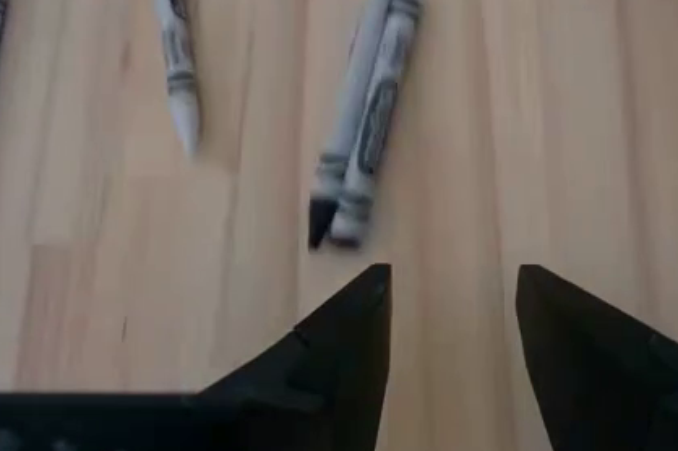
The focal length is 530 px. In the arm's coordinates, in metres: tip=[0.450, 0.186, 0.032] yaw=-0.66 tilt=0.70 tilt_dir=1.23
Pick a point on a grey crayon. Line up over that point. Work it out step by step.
Grey crayon: at (351, 223)
Spot straight below the gripper: (484, 304)
Gap right in the picture ≈ -0.034 m
Gap up in the picture ≈ 0.022 m
Picture right, in the arm's axes = (cos(yaw), sin(yaw)) = (cos(-0.66), sin(-0.66)) = (0.790, -0.613)
Picture up, in the arm's axes = (-sin(yaw), cos(yaw)) = (0.613, 0.790)
Move = gap right · picture right + gap up · picture up = -0.034 · (0.790, -0.613) + 0.022 · (0.613, 0.790) = (-0.013, 0.038) m
New position = tip + move = (0.450, 0.186) + (-0.013, 0.038) = (0.437, 0.224) m
Length of the move = √((-0.013)² + 0.038²) = 0.040 m
Lined up already (within 0.02 m)? 0.040 ≥ 0.02, so no
